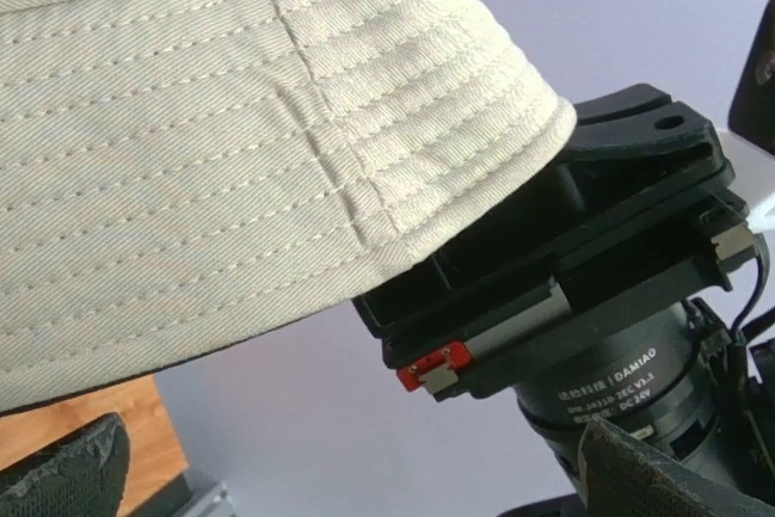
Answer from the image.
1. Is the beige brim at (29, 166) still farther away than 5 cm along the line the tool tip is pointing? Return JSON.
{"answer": false}
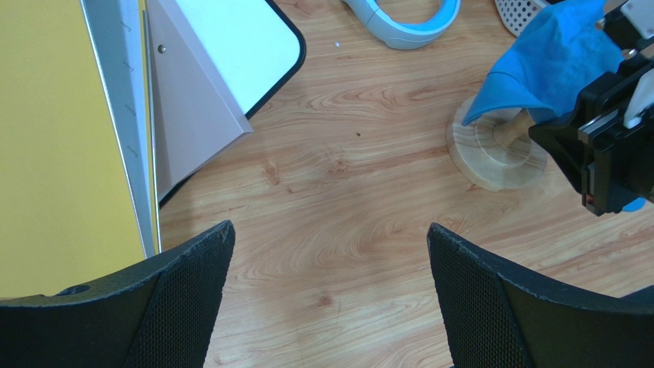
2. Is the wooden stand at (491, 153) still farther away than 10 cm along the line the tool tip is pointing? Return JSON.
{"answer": true}
